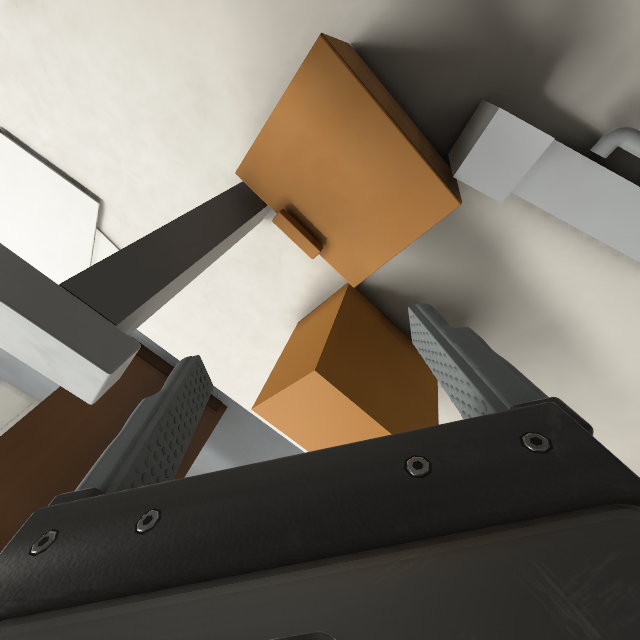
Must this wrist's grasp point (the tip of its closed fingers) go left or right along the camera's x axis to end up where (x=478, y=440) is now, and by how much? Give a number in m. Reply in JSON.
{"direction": "right", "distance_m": 0.035}

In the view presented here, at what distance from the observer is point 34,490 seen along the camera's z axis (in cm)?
145.3

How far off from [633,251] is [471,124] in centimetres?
23.2

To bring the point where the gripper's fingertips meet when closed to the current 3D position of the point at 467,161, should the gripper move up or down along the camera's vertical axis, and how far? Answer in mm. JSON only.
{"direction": "up", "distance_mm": 151}

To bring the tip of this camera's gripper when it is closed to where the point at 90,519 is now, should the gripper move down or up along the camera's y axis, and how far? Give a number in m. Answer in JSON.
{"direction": "down", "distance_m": 0.025}

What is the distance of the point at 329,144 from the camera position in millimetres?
281

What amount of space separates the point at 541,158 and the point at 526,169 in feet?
0.29

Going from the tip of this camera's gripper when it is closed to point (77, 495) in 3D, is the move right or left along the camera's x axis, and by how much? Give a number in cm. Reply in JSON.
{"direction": "left", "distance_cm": 5.6}

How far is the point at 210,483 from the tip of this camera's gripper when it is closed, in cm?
9.3

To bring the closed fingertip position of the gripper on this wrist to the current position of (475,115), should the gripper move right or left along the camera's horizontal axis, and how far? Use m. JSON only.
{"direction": "right", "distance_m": 0.165}

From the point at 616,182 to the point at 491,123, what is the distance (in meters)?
0.18

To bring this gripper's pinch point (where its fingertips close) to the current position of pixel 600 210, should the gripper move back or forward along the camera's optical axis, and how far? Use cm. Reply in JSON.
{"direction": "forward", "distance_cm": 18.0}

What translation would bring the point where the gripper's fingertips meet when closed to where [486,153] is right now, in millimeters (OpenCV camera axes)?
(147, -154, 110)

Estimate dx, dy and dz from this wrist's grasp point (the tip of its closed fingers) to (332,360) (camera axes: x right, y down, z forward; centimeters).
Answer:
(2.1, 3.5, 21.9)

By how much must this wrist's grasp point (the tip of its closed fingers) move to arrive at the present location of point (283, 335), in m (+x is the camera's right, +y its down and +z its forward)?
(-0.065, 0.017, 0.459)

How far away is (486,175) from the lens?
0.890 ft

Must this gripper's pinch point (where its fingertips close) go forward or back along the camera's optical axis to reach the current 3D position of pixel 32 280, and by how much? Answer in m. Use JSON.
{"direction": "forward", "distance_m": 0.032}

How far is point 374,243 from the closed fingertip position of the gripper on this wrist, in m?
0.21

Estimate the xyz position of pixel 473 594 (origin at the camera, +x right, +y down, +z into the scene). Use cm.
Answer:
(1.8, 3.3, 3.7)

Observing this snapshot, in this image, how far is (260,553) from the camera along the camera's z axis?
0.157 feet
